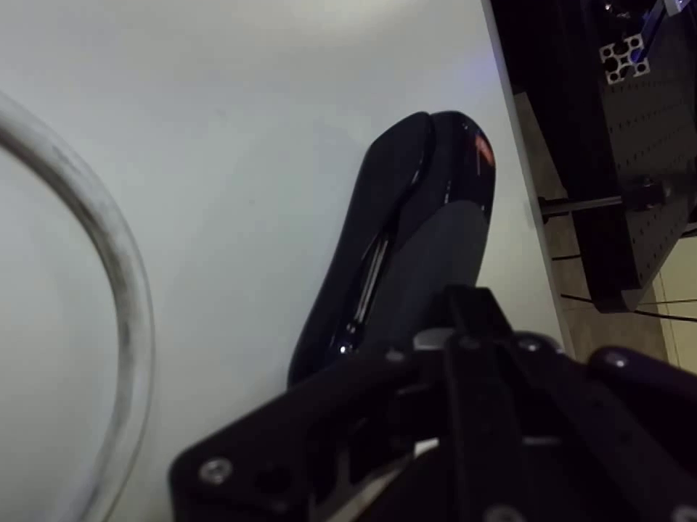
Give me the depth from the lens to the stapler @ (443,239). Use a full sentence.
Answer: The z-distance from the camera to the stapler @ (443,239) is 18.0 centimetres.
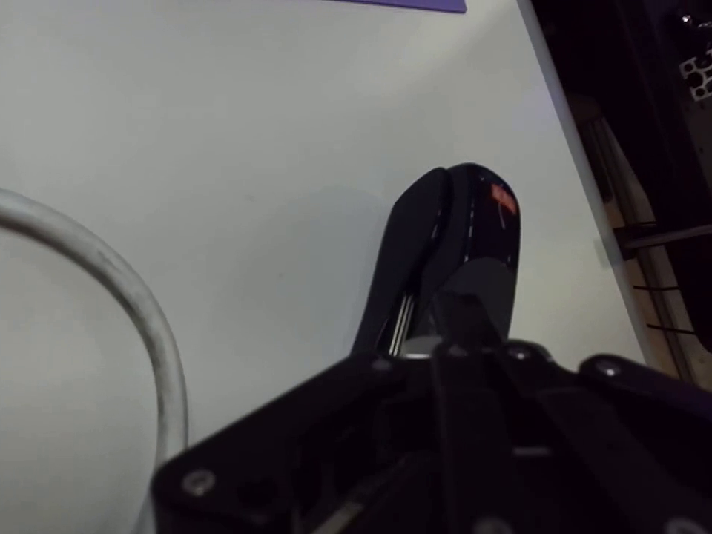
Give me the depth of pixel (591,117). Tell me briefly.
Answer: The z-distance from the camera to pixel (591,117) is 39.0 centimetres.
